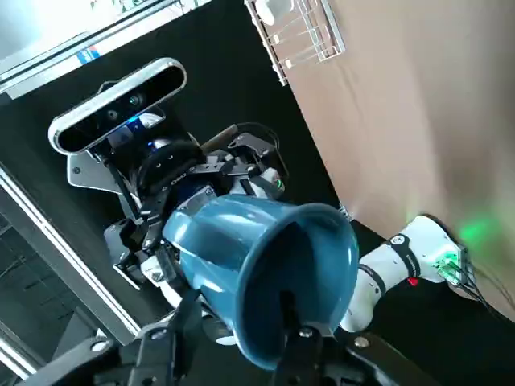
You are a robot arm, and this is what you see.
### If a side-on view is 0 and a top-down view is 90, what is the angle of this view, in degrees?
5°

